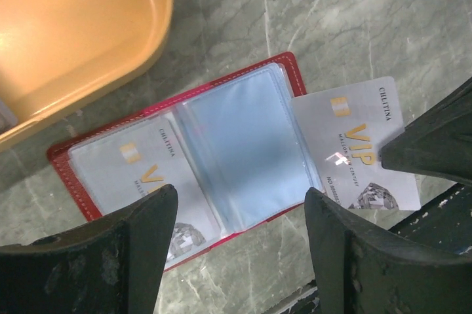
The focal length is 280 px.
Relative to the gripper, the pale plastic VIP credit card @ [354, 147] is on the right.
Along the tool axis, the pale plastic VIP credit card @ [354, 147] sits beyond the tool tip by 0.9 inches.
